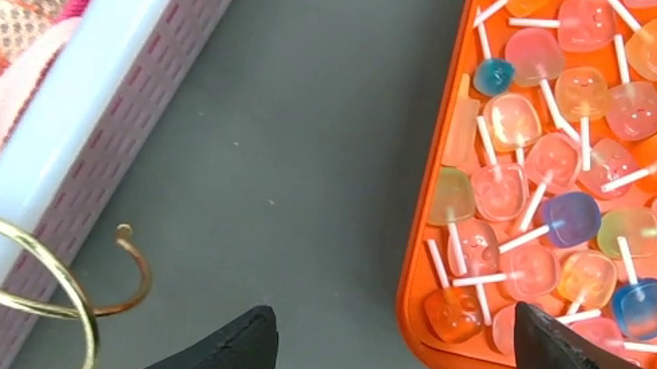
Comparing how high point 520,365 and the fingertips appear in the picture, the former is lower.
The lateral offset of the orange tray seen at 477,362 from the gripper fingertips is 1.2 inches to the right.
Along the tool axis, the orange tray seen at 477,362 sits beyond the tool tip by 0.5 inches.
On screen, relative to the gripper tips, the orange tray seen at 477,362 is lower.
